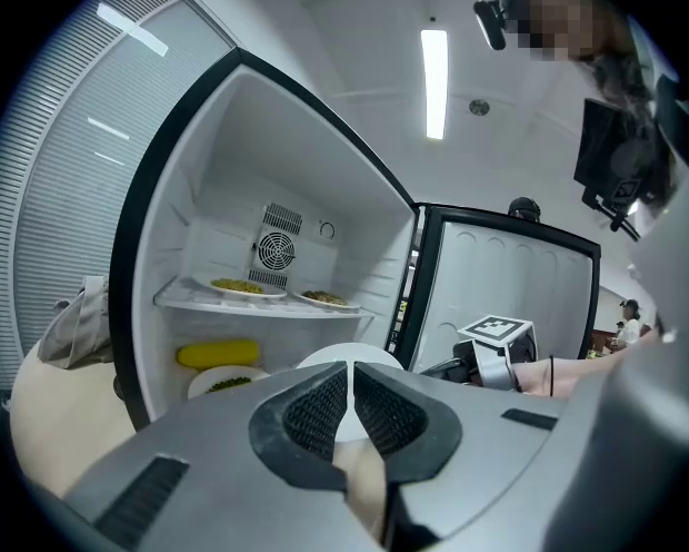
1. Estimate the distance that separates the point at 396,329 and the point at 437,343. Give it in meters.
roughly 0.087 m
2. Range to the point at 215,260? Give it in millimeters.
roughly 273 mm
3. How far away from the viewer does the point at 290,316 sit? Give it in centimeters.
roughly 21.6 cm
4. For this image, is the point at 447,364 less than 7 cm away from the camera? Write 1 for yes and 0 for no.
0
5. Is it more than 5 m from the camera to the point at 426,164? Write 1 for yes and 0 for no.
0
